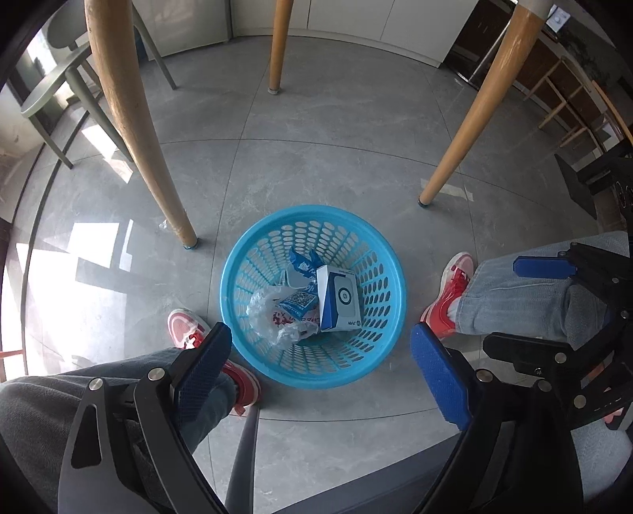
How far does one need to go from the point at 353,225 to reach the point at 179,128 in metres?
0.693

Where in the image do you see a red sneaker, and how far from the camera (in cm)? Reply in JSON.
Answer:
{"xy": [186, 328], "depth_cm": 43.4}

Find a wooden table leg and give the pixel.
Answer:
(131, 119)

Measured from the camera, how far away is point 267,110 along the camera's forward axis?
26.39 inches

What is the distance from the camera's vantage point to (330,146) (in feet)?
2.154

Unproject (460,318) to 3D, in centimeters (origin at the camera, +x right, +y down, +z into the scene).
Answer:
(28.1, 11.4, 42.1)

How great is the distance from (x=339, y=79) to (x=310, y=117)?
277mm

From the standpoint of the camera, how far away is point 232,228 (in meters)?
0.566

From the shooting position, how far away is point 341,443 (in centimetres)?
47.1

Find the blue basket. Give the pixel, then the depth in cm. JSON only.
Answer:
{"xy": [253, 253], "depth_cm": 35.3}

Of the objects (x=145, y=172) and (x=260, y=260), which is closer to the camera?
(x=145, y=172)

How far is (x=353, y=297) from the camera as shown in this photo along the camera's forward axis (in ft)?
1.411

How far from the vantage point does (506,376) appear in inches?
21.66

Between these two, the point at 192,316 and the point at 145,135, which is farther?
the point at 192,316

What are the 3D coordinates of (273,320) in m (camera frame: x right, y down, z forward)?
(-0.072, 0.094, 0.376)

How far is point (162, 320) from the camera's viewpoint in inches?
19.29

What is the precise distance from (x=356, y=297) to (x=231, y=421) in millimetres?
408

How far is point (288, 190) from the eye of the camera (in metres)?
0.606

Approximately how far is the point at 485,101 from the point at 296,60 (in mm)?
841

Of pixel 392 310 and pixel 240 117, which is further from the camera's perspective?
pixel 240 117
